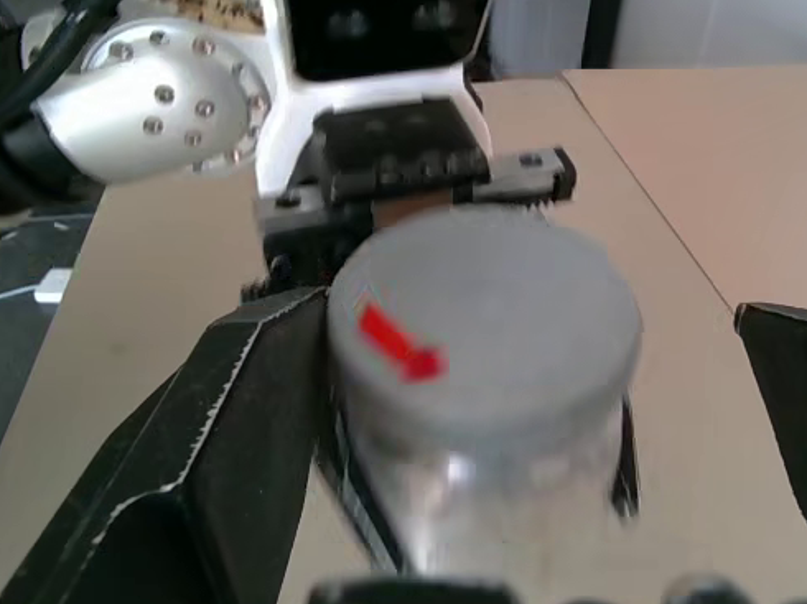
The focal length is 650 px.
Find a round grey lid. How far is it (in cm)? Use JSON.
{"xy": [522, 310], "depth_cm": 9.7}
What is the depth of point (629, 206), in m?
0.489
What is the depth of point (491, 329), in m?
0.093
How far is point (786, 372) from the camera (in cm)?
9.0
